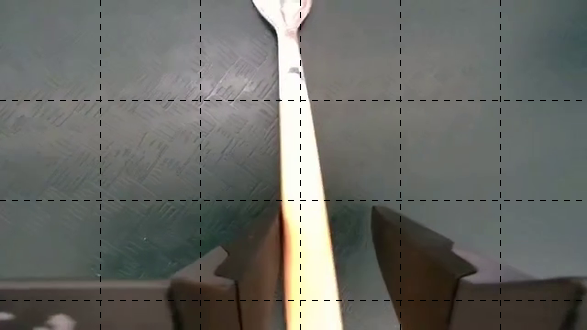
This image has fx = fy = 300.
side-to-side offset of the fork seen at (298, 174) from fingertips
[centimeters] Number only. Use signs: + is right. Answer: -0.9
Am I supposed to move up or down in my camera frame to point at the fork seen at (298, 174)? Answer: up
